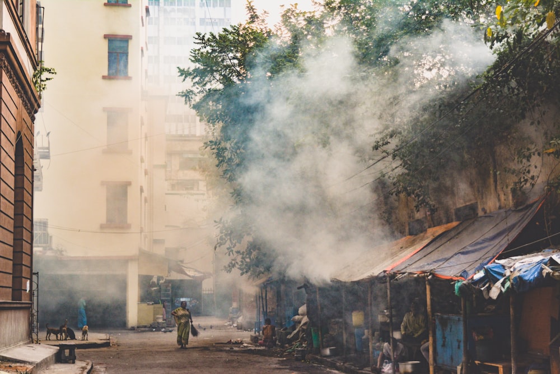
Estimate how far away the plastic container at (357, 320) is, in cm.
1457.0
